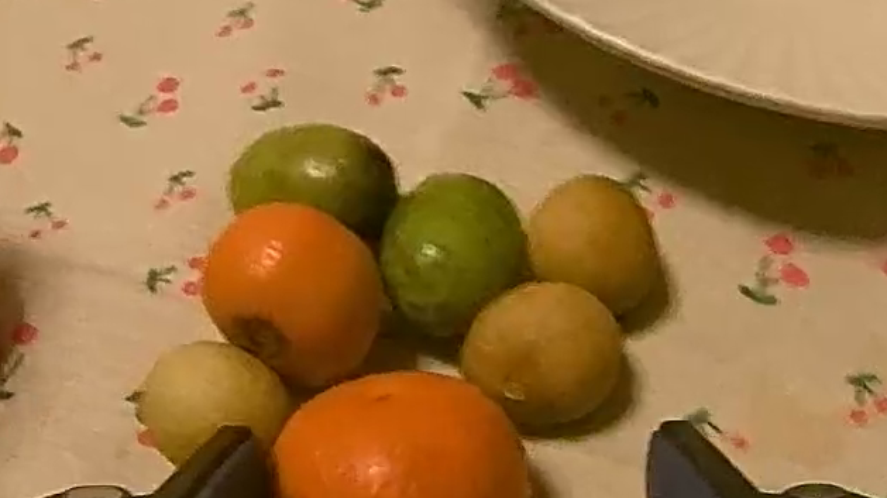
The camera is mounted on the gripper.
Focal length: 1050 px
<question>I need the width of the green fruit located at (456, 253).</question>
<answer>roughly 3.0 centimeters</answer>
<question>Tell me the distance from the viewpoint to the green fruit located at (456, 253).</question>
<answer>roughly 19.5 centimeters</answer>
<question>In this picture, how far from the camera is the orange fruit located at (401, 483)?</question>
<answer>roughly 15.1 centimeters</answer>
